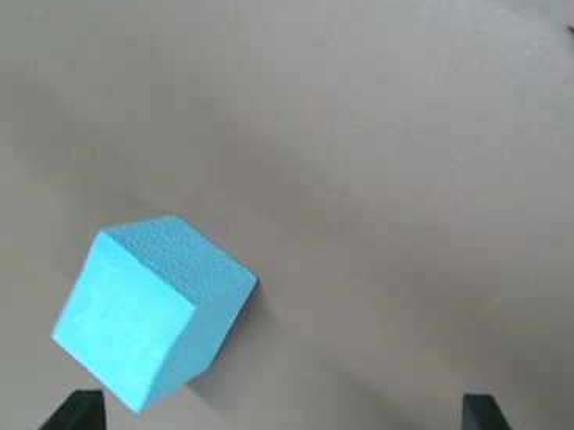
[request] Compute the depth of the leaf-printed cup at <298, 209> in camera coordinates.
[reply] The camera can't see the leaf-printed cup from here.
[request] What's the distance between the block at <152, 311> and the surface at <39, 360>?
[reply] Straight line: 6.1 inches.
